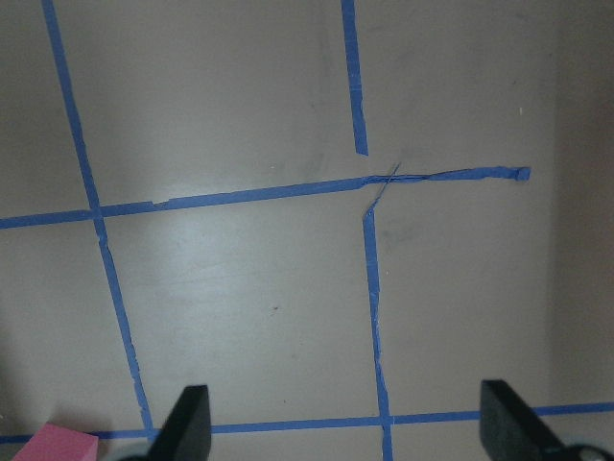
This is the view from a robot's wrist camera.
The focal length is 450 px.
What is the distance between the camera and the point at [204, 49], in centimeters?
Roughly 36.1 cm.
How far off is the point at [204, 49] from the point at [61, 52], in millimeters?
They're about 122 mm apart.
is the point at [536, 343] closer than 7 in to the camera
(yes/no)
No
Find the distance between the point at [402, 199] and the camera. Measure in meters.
I'd say 0.381 m.
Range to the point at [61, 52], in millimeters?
Looks like 370 mm.
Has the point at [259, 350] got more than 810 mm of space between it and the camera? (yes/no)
No
